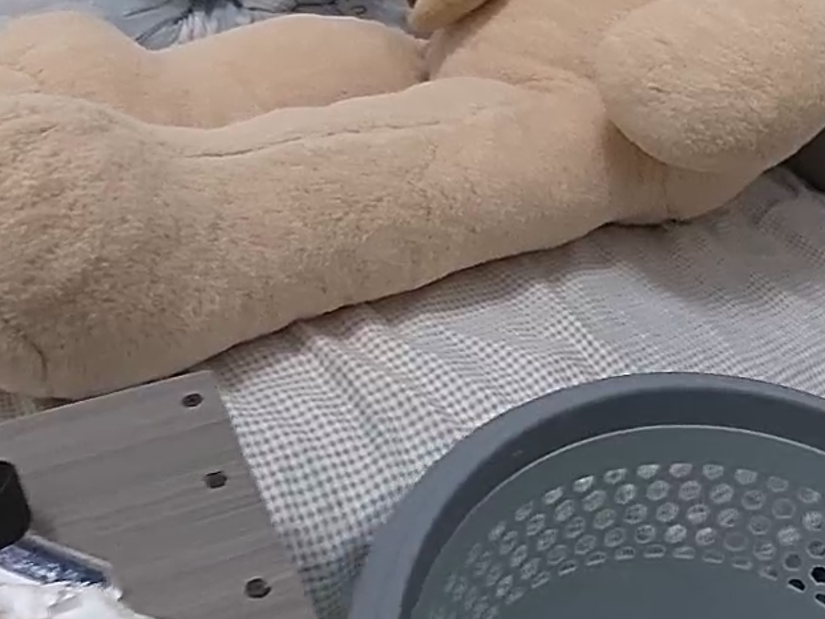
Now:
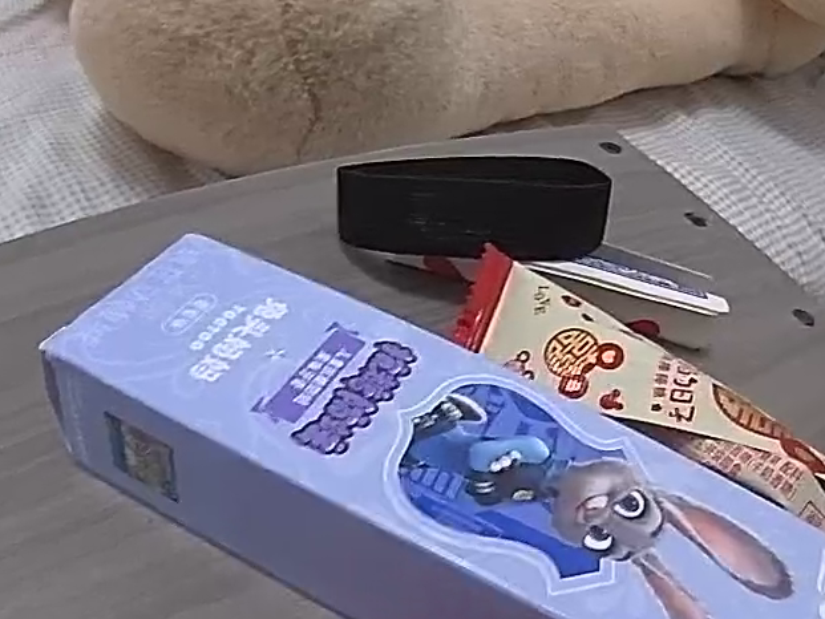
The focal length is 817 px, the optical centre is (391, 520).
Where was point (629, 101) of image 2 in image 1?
[469, 277]
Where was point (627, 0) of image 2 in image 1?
[435, 178]
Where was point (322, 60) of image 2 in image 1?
[23, 317]
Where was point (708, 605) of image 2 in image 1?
out of view
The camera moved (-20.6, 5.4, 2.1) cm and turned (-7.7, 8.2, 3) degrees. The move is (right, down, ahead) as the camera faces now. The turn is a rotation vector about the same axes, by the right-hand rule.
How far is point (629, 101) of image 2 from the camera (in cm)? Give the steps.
Same point in image 1: (469, 277)
Lens distortion: too large to triangulate
Depth by eye ≈ 53.4 cm
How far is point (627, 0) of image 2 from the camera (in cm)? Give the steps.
Same point in image 1: (435, 178)
Lens distortion: too large to triangulate
Depth by eye ≈ 43.5 cm
